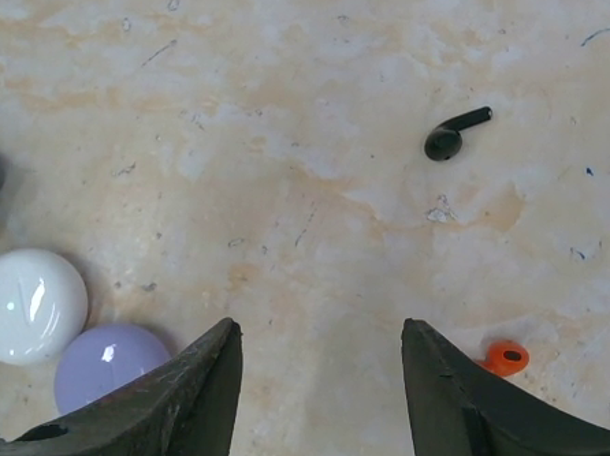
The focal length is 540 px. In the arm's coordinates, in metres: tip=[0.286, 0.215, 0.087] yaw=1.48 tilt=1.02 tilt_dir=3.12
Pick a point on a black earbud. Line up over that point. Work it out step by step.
Black earbud: pixel (443, 142)
Where the gripper would land: (348, 331)
Gap right in the image ≈ 0.039 m
Gap up in the image ≈ 0.074 m
Image right, in the arm's axes = (cos(yaw), sin(yaw)) = (cos(1.48), sin(1.48)) = (0.091, 0.996)
Image up, in the arm's axes = (-sin(yaw), cos(yaw)) = (-0.996, 0.091)
Move = gap right × image right + gap up × image up = 0.039 × (0.091, 0.996) + 0.074 × (-0.996, 0.091) = (-0.070, 0.046) m
New position = tip + move = (0.286, 0.215) + (-0.070, 0.046) = (0.216, 0.261) m
Distance to move = √((-0.070)² + 0.046²) = 0.084 m
Already lined up (within 0.02 m)? 0.084 ≥ 0.02, so no
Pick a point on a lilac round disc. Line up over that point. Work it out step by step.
Lilac round disc: pixel (110, 355)
Where the gripper would land: (348, 331)
Gap right in the image ≈ -0.092 m
Gap up in the image ≈ -0.010 m
Image right, in the arm's axes = (cos(yaw), sin(yaw)) = (cos(1.48), sin(1.48)) = (0.091, 0.996)
Image up, in the arm's axes = (-sin(yaw), cos(yaw)) = (-0.996, 0.091)
Move = gap right × image right + gap up × image up = -0.092 × (0.091, 0.996) + (-0.010) × (-0.996, 0.091) = (0.002, -0.093) m
New position = tip + move = (0.286, 0.215) + (0.002, -0.093) = (0.288, 0.122) m
Distance to move = √(0.002² + (-0.093)²) = 0.093 m
Already lined up (within 0.02 m)? 0.093 ≥ 0.02, so no
